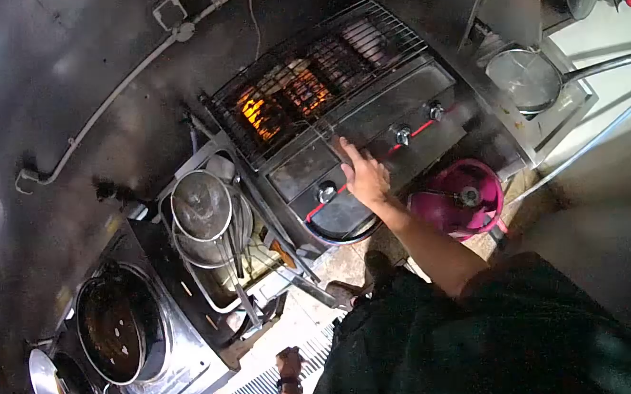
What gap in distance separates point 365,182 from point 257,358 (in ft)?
4.272

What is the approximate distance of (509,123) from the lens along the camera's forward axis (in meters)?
0.689

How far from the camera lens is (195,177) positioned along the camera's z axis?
2.545 feet

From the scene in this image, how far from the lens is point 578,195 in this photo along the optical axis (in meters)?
1.108

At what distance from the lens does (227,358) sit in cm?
74.2

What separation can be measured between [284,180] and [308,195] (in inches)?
2.72

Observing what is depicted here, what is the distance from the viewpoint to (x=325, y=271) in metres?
1.406

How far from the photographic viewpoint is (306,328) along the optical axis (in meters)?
1.388

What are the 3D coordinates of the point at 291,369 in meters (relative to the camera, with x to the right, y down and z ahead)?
(-0.070, 0.388, 0.586)

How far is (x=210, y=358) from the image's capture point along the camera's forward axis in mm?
709

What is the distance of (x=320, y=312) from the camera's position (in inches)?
54.58

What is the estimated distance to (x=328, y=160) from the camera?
2.229ft

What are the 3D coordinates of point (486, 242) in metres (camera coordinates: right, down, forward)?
(0.882, 0.231, 1.322)

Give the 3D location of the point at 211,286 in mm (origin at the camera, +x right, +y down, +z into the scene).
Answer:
(-306, 248, 775)

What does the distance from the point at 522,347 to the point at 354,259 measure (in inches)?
44.29
